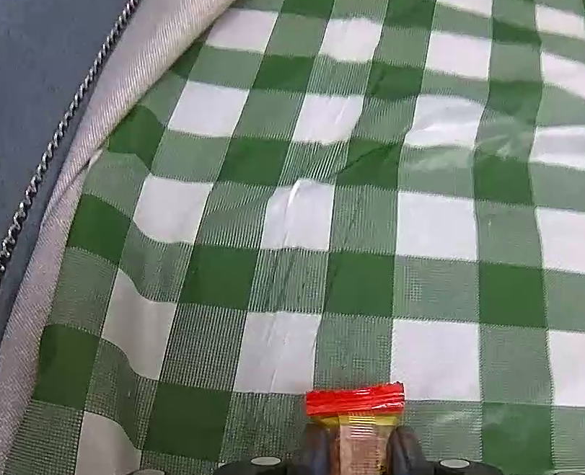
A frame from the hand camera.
Prompt: Which is at less depth: the green checked cloth at pixel (x=449, y=131) or the surface at (x=134, y=453)? Tell me briefly.
Response: Should be the surface at (x=134, y=453).

Prompt: Depth of the surface at (x=292, y=380) from the viewer (meters)? No need to be exact. Tell me briefly.
Response: That's 0.19 m.

Prompt: From the viewpoint of this shot, is the surface at (x=81, y=120) under 0.3 m away? Reply YES or NO.
Response: YES

Prompt: Give me the range from the camera to the surface at (x=515, y=6). I need it in meters. No need to be exact. Tell me briefly.
Response: It's roughly 0.29 m from the lens.

Prompt: Let me check the distance from the surface at (x=81, y=120) to the surface at (x=292, y=380). I need it in meters. No need to be exact. Tell me briefly.
Response: I'd say 0.16 m.

Prompt: How far from the camera would you say the surface at (x=342, y=91) is (meters)? No need to be exact. Tell me briefly.
Response: About 0.26 m from the camera.

Prompt: Could you estimate how far the surface at (x=535, y=202) is from the camera (meters)? No need to be exact. Tell me briefly.
Response: It's 0.22 m away.

